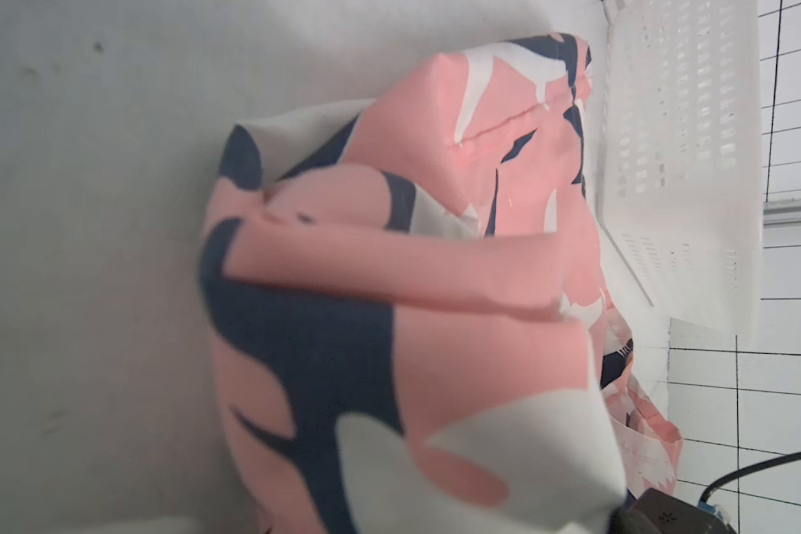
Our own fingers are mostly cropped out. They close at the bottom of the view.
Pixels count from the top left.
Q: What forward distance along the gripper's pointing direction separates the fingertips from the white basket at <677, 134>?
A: 246 mm
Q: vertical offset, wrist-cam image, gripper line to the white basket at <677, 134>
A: up: 41 mm
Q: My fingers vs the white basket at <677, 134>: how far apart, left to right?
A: right: 167 mm
